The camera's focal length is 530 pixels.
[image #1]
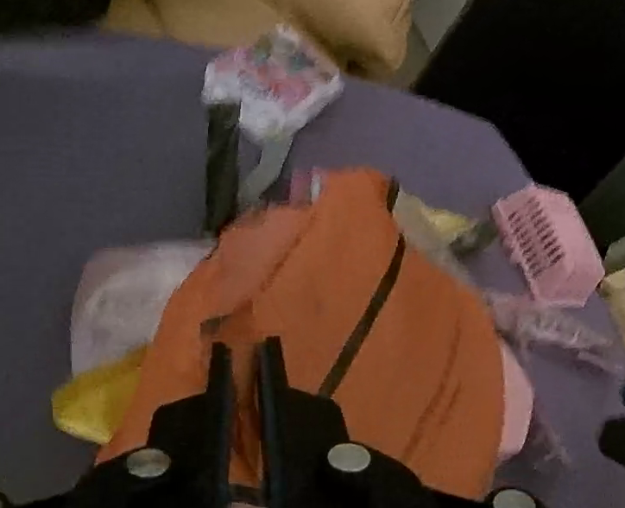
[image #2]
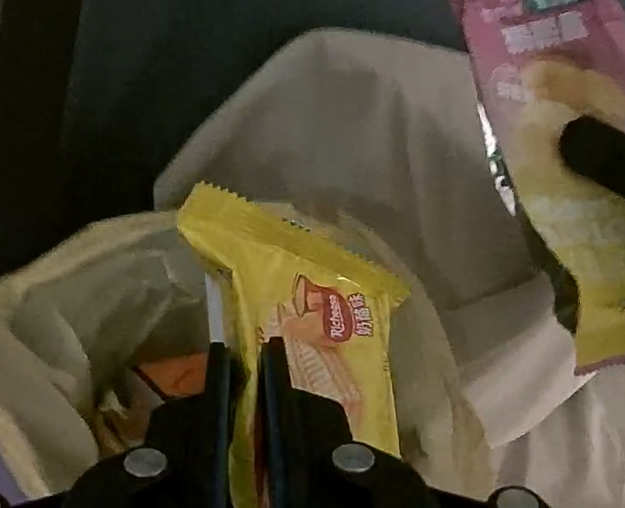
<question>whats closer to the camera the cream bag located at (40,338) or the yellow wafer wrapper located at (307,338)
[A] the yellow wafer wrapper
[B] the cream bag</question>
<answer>A</answer>
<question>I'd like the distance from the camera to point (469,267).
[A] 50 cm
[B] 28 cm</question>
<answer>B</answer>
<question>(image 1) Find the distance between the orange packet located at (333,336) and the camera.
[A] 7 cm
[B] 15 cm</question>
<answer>B</answer>
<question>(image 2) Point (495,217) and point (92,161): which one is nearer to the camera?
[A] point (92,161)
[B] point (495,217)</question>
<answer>B</answer>
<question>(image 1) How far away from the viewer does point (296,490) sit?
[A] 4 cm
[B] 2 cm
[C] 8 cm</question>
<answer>C</answer>
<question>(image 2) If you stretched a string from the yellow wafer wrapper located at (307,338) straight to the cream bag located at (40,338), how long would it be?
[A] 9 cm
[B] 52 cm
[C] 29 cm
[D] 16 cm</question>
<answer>D</answer>
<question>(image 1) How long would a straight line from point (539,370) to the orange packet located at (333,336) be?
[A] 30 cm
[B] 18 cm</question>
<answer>B</answer>
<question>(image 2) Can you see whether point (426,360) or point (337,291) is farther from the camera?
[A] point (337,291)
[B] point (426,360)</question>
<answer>B</answer>
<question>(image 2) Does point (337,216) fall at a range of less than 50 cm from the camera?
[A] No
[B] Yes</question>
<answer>B</answer>
